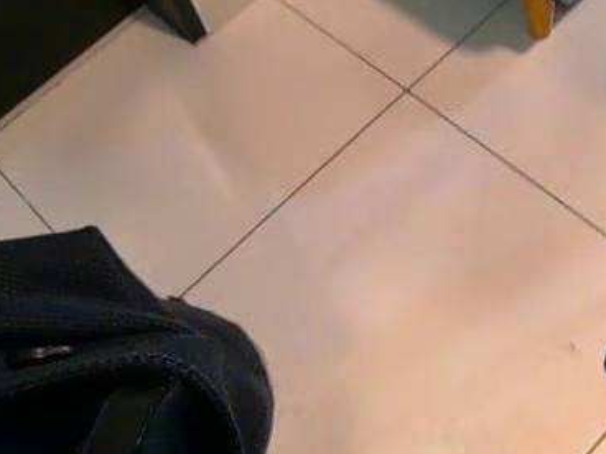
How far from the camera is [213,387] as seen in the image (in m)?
0.107

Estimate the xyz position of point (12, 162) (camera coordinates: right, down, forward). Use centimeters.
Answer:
(-45.0, -10.0, 107.4)

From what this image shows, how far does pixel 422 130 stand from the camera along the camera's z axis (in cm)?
95.0

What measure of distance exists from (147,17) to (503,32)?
0.577 meters

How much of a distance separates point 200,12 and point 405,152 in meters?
0.408

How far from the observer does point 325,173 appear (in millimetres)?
962

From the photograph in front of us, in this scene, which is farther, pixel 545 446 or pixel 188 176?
pixel 188 176

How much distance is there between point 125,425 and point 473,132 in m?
0.903

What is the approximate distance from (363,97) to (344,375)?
1.348 ft

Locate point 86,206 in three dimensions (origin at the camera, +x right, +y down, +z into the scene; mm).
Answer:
(-320, -29, 1014)

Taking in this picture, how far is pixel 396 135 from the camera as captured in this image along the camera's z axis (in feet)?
3.139

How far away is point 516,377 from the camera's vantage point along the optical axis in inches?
31.35

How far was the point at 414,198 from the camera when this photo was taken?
0.921 m

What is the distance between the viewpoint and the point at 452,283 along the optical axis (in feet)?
2.835

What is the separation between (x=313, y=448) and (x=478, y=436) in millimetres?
207

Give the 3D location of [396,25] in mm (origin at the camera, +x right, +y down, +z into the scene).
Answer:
(144, -307, 1019)

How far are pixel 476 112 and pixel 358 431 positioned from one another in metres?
0.477

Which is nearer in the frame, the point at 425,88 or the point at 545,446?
the point at 545,446

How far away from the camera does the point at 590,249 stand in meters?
0.843

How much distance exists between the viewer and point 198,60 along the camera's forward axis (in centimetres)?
106.4
